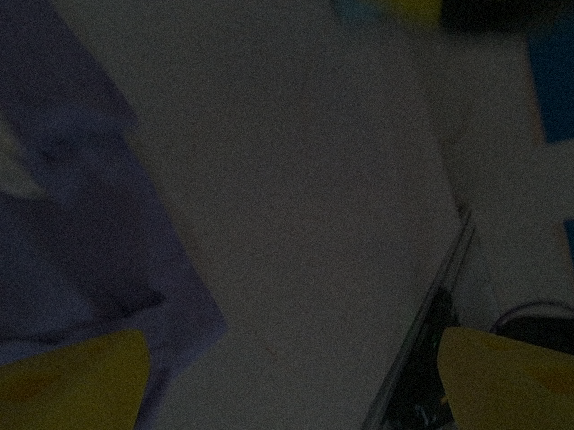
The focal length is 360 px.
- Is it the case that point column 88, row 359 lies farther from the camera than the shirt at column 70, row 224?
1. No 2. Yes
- 1. No
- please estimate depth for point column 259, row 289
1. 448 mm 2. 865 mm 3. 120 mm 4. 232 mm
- 4. 232 mm
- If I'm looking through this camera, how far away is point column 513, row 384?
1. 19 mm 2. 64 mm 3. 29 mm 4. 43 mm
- 2. 64 mm
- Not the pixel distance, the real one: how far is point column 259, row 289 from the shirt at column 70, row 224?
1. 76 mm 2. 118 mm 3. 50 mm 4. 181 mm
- 2. 118 mm
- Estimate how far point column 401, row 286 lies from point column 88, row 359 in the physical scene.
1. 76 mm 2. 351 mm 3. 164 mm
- 2. 351 mm
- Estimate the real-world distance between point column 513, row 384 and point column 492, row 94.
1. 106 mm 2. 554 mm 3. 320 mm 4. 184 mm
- 2. 554 mm
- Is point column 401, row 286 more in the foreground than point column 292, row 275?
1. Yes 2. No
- 2. No
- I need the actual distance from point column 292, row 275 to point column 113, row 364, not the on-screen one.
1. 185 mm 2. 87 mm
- 1. 185 mm
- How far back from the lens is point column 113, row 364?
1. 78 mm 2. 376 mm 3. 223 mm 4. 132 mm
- 1. 78 mm
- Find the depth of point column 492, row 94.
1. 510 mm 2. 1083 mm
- 1. 510 mm
